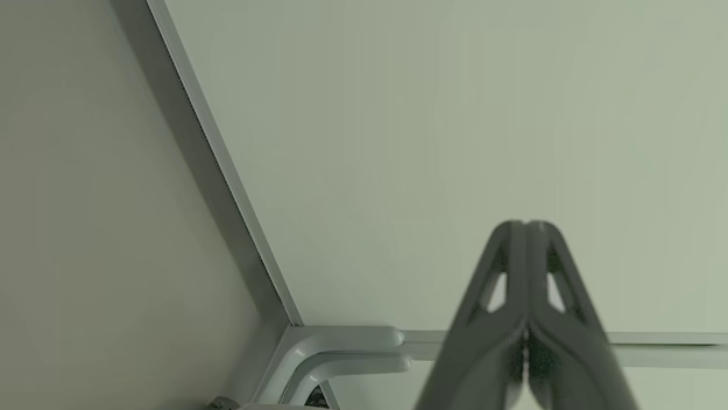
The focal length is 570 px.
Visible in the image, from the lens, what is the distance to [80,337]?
2.073 ft

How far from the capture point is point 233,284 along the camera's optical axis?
85.2 centimetres

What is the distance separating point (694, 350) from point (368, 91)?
57.4 cm

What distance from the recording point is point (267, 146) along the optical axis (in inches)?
28.36

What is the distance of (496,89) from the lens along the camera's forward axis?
59.1cm

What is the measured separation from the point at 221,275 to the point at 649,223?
0.56m

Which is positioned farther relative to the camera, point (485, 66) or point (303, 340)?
point (303, 340)

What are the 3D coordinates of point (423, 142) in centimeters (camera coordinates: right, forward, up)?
(6.7, 65.9, 7.0)

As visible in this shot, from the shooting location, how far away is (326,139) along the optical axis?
2.267ft

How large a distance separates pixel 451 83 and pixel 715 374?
1.842 feet

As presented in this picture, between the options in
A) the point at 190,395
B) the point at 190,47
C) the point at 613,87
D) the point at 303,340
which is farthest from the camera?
the point at 303,340

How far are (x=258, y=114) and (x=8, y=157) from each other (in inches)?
9.08

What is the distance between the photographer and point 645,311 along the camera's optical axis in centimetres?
73.3

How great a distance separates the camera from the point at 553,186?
0.65 metres

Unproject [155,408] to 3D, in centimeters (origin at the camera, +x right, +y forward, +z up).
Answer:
(-23.2, 72.1, -23.2)

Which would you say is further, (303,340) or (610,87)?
(303,340)

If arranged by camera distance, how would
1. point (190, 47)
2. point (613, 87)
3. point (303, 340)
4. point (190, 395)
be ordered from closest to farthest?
point (613, 87) < point (190, 47) < point (190, 395) < point (303, 340)

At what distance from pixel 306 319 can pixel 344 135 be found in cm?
34.4

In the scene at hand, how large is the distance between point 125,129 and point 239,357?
357 millimetres

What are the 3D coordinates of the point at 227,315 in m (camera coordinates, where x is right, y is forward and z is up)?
(-0.179, 0.844, -0.150)

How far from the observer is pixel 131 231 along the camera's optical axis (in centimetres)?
69.0

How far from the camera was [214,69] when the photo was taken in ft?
2.21
